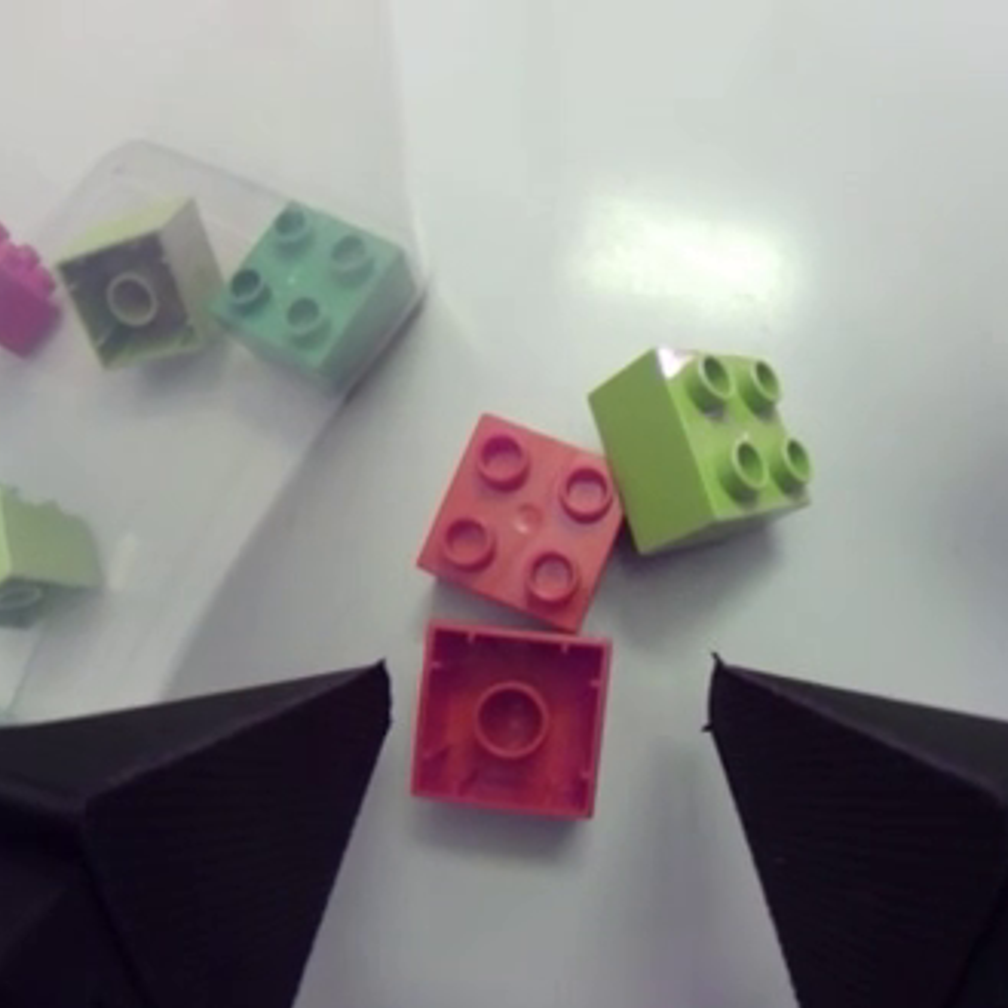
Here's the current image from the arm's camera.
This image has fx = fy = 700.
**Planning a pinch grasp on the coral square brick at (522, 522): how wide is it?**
3.2 cm.

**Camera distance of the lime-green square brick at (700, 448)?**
11.1 cm.

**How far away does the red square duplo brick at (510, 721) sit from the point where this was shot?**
11.9 cm.

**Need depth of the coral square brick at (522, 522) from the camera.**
12.4 cm.

